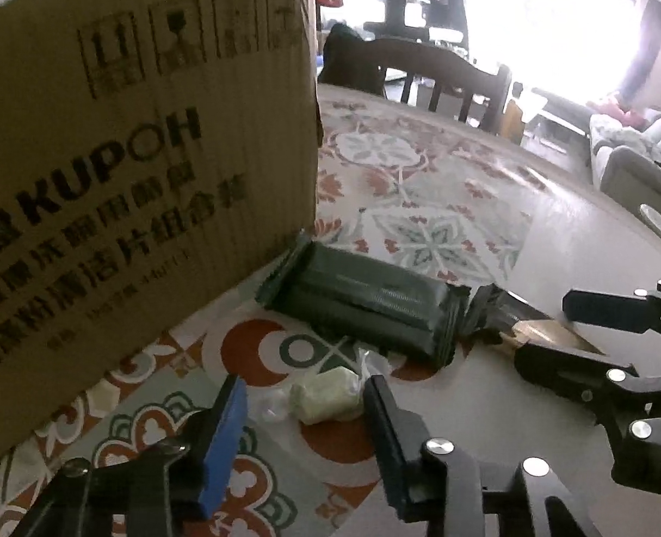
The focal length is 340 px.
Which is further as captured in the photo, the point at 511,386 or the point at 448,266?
the point at 448,266

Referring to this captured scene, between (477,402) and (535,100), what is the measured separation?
276.3cm

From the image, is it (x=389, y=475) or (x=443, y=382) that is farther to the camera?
(x=443, y=382)

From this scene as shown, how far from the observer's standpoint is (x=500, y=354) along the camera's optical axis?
5.46 inches

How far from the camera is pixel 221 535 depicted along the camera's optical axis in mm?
83

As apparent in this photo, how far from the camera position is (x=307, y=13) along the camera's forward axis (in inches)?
4.09

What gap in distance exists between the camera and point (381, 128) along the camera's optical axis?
1.049ft

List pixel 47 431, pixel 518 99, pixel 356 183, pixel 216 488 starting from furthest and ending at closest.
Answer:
pixel 518 99 → pixel 356 183 → pixel 47 431 → pixel 216 488

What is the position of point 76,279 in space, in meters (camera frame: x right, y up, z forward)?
(-0.087, -0.002, 0.091)

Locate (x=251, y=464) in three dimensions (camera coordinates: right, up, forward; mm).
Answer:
(-28, -71, 104)

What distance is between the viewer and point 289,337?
144 millimetres

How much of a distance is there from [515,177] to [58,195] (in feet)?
1.058

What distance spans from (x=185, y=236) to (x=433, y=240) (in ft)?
0.457

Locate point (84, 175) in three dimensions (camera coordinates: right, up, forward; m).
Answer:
(-0.072, 0.030, 0.077)

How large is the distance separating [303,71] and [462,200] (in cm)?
15.6

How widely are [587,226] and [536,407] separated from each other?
0.197 meters

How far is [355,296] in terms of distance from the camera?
15.1cm

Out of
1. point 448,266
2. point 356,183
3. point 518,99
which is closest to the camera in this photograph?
point 448,266

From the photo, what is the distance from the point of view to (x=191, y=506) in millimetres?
56

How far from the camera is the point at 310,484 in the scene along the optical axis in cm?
10.0

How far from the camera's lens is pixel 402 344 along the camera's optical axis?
0.443ft

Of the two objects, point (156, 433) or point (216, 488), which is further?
point (156, 433)

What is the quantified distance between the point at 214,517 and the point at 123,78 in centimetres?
14.5
